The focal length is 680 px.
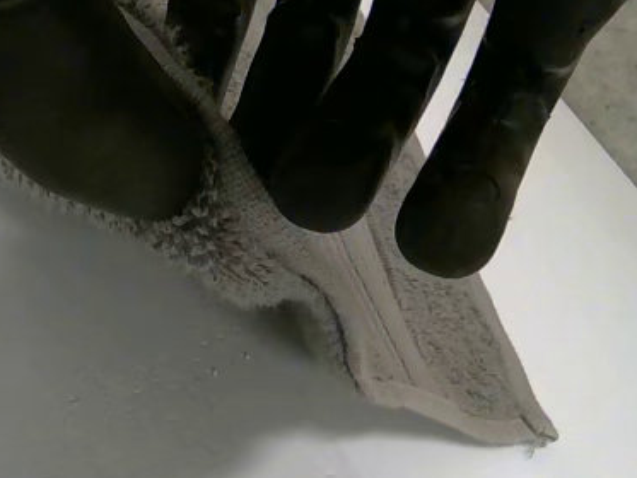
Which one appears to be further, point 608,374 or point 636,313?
point 636,313

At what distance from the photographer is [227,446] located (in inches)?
6.30

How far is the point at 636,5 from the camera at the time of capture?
2.043 ft

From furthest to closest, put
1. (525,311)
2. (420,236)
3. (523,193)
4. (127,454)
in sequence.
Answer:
(523,193), (525,311), (127,454), (420,236)

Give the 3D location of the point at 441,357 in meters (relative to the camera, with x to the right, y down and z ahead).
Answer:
(0.040, 0.039, 0.225)

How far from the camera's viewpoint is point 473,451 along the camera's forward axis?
0.23 meters

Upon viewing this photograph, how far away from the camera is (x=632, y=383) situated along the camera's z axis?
1.167 ft

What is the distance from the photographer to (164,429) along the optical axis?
5.90 inches

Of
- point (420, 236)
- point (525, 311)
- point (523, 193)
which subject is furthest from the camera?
point (523, 193)

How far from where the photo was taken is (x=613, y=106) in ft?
2.12

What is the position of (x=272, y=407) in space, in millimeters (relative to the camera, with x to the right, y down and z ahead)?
(-12, 45, 178)

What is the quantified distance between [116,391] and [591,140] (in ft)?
1.92

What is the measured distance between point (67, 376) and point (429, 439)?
0.12 m

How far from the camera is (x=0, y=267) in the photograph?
0.15 meters

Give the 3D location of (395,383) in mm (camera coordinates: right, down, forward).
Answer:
(23, 45, 210)

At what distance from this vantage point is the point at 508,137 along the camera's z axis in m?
0.12

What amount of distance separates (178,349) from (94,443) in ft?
0.12

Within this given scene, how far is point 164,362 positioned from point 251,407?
27mm

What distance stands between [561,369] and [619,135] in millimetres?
402

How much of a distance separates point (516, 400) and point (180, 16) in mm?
176

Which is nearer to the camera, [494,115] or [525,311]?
[494,115]

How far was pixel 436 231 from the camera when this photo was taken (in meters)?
0.12
